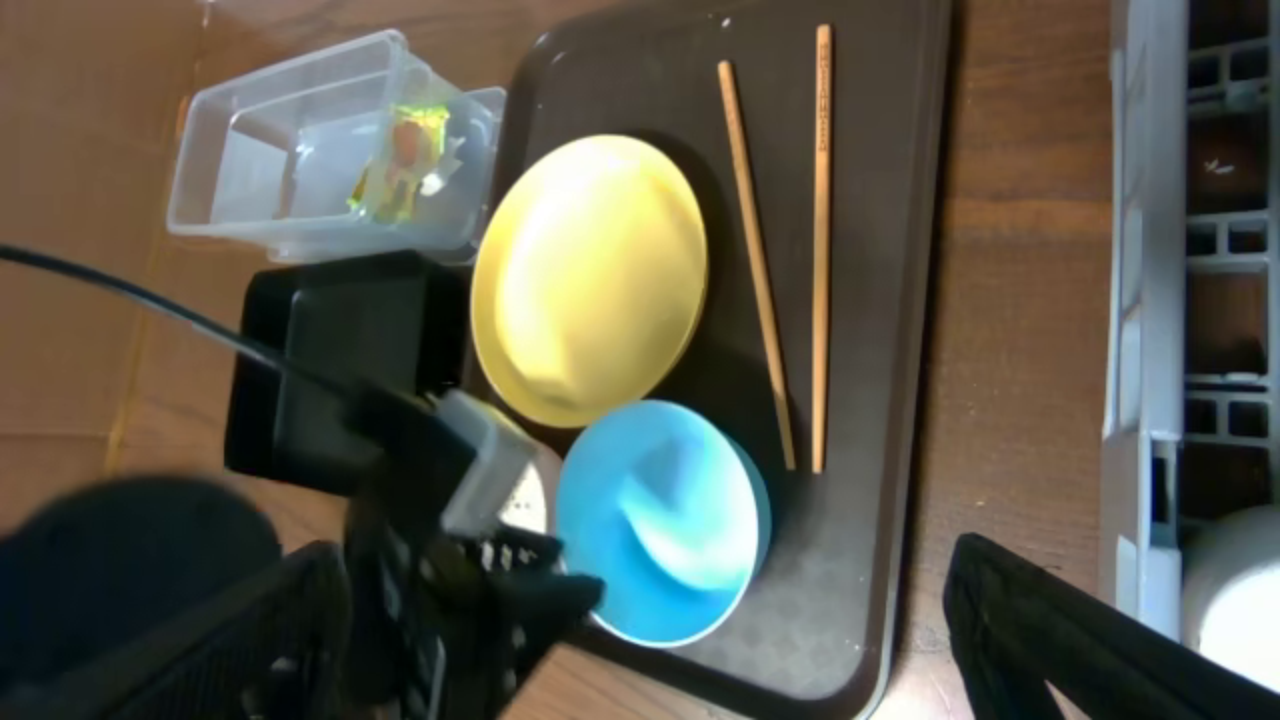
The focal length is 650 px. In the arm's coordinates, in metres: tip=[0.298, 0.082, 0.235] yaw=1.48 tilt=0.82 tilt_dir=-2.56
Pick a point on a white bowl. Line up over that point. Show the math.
White bowl: at (1229, 581)
Going straight down, the gripper lands at: (935, 516)
Gap right in the image ≈ 0.085 m
Gap up in the image ≈ -0.009 m
Image right, in the arm's axes = (cos(yaw), sin(yaw)) = (cos(1.48), sin(1.48)) = (0.091, 0.996)
Image up, in the arm's axes = (-sin(yaw), cos(yaw)) = (-0.996, 0.091)
Move = gap right * image right + gap up * image up = 0.085 * (0.091, 0.996) + (-0.009) * (-0.996, 0.091) = (0.017, 0.084) m
New position = tip + move = (0.298, 0.082) + (0.017, 0.084) = (0.315, 0.166) m
Distance to move = sqrt(0.017^2 + 0.084^2) = 0.086 m
Lined up already (within 0.02 m)? 0.086 >= 0.02, so no
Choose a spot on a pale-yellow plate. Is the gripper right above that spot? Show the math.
Pale-yellow plate: at (591, 279)
Going straight down, the gripper lands at: (935, 516)
Gap right in the image ≈ -0.193 m
Gap up in the image ≈ 0.142 m
Image right, in the arm's axes = (cos(yaw), sin(yaw)) = (cos(1.48), sin(1.48)) = (0.091, 0.996)
Image up, in the arm's axes = (-sin(yaw), cos(yaw)) = (-0.996, 0.091)
Move = gap right * image right + gap up * image up = -0.193 * (0.091, 0.996) + 0.142 * (-0.996, 0.091) = (-0.159, -0.179) m
New position = tip + move = (0.298, 0.082) + (-0.159, -0.179) = (0.139, -0.097) m
Distance to move = sqrt((-0.159)^2 + (-0.179)^2) = 0.239 m
Lined up (within 0.02 m)? 0.239 >= 0.02, so no
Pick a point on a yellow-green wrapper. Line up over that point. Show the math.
Yellow-green wrapper: at (401, 163)
Going straight down, the gripper lands at: (935, 516)
Gap right in the image ≈ -0.294 m
Gap up in the image ≈ 0.219 m
Image right, in the arm's axes = (cos(yaw), sin(yaw)) = (cos(1.48), sin(1.48)) = (0.091, 0.996)
Image up, in the arm's axes = (-sin(yaw), cos(yaw)) = (-0.996, 0.091)
Move = gap right * image right + gap up * image up = -0.294 * (0.091, 0.996) + 0.219 * (-0.996, 0.091) = (-0.245, -0.273) m
New position = tip + move = (0.298, 0.082) + (-0.245, -0.273) = (0.053, -0.191) m
Distance to move = sqrt((-0.245)^2 + (-0.273)^2) = 0.367 m
Lined up already (within 0.02 m)? 0.367 >= 0.02, so no
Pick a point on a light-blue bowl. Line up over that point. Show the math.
Light-blue bowl: at (661, 523)
Going straight down, the gripper lands at: (935, 516)
Gap right in the image ≈ -0.137 m
Gap up in the image ≈ -0.007 m
Image right, in the arm's axes = (cos(yaw), sin(yaw)) = (cos(1.48), sin(1.48)) = (0.091, 0.996)
Image up, in the arm's axes = (-sin(yaw), cos(yaw)) = (-0.996, 0.091)
Move = gap right * image right + gap up * image up = -0.137 * (0.091, 0.996) + (-0.007) * (-0.996, 0.091) = (-0.005, -0.137) m
New position = tip + move = (0.298, 0.082) + (-0.005, -0.137) = (0.293, -0.055) m
Distance to move = sqrt((-0.005)^2 + (-0.137)^2) = 0.137 m
Lined up already (within 0.02 m)? 0.137 >= 0.02, so no
